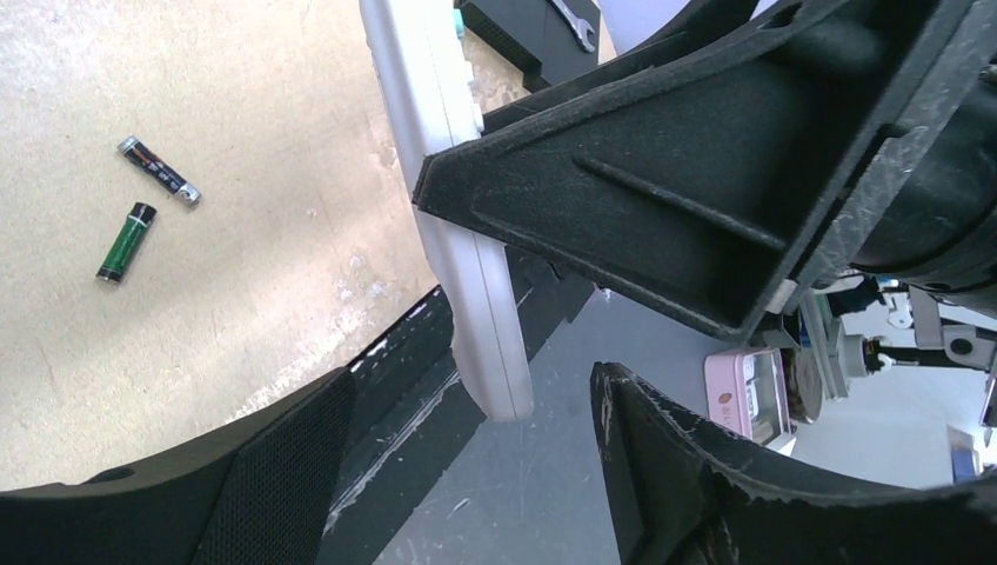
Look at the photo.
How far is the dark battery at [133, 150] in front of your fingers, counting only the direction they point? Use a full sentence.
The approach-axis offset between the TCP and the dark battery at [133, 150] is 14.5 cm.

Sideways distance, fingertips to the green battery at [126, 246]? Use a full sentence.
Measured sideways from the fingers, the position of the green battery at [126, 246] is 18.3 cm left.

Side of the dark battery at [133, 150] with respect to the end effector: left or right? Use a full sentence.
Relative to my fingers, the dark battery at [133, 150] is on my left.

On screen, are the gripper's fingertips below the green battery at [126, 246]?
Yes.

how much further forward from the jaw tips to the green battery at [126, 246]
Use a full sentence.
Moving straight along its axis, the tool tip reaches the level of the green battery at [126, 246] after 10.3 cm.

